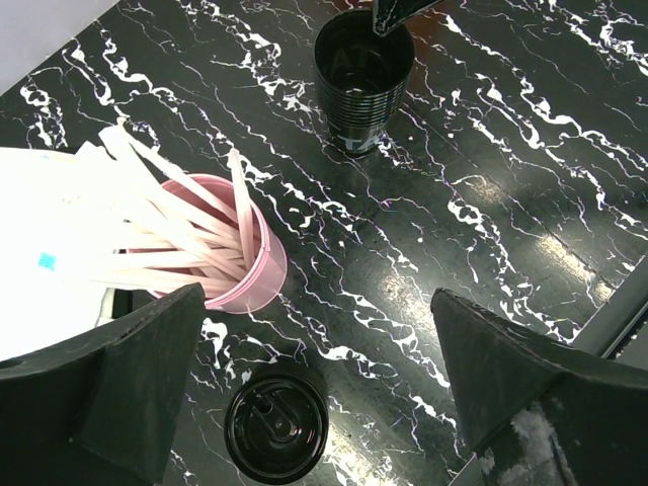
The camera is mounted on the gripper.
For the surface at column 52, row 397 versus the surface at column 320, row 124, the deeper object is the surface at column 320, row 124.
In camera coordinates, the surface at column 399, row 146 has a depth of 478 millimeters.
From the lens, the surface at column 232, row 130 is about 486 millimeters away.
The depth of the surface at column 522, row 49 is 501 millimeters.
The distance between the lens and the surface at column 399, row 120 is 484 millimeters.
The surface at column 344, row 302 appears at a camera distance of 443 millimeters.
